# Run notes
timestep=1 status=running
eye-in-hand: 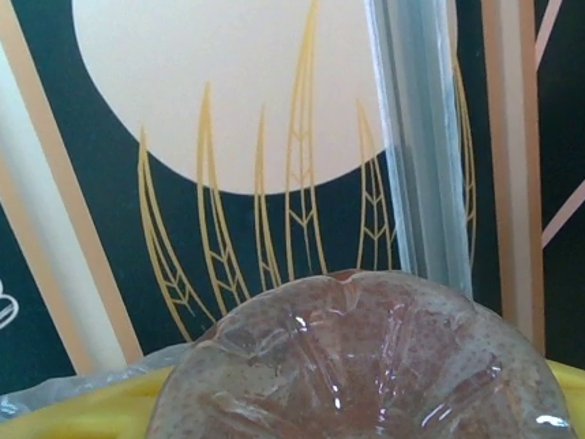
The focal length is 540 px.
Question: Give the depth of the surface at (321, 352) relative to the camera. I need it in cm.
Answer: 7.4

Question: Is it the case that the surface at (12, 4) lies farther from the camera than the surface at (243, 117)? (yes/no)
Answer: No

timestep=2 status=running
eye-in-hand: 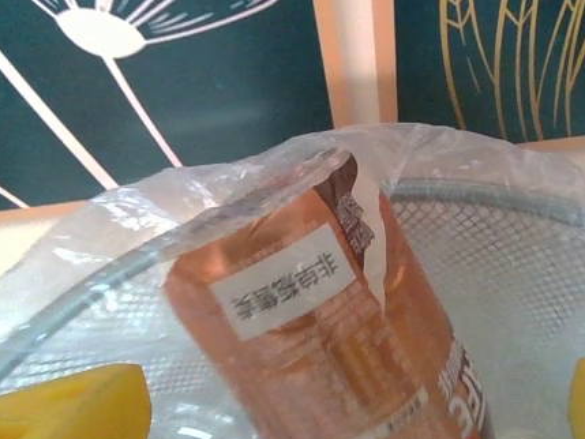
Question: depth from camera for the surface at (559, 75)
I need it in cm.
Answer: 32.0

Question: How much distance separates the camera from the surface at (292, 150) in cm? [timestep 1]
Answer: 38.0

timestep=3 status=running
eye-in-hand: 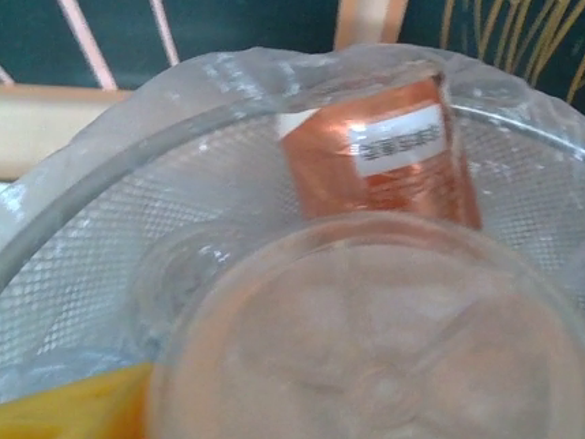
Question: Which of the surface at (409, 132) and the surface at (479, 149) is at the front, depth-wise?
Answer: surface at (409, 132)

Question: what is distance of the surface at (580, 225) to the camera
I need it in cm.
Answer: 18.9

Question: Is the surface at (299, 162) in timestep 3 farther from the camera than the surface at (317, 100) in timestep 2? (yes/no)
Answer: No

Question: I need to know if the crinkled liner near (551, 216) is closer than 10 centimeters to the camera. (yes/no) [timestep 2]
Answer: No

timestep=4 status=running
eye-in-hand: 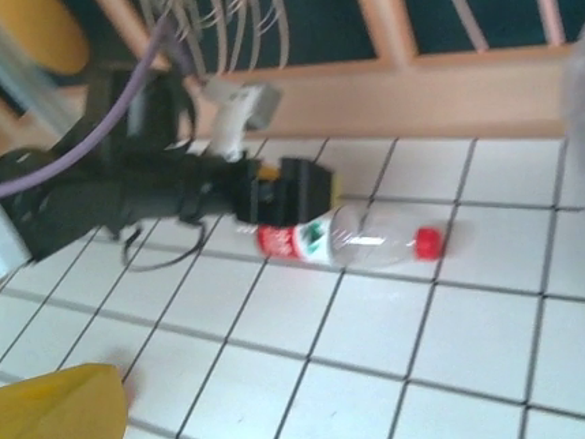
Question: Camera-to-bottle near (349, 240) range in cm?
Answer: 57.0

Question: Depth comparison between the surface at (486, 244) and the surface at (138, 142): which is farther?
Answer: surface at (486, 244)

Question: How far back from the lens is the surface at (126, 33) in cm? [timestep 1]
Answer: 32.0

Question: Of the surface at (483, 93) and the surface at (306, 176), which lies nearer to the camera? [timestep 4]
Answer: surface at (306, 176)

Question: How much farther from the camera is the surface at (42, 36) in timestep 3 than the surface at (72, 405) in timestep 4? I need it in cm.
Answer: 28.9

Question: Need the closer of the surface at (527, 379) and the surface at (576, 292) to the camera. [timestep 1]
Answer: surface at (527, 379)

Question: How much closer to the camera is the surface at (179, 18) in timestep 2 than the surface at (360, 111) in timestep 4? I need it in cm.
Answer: 37.8

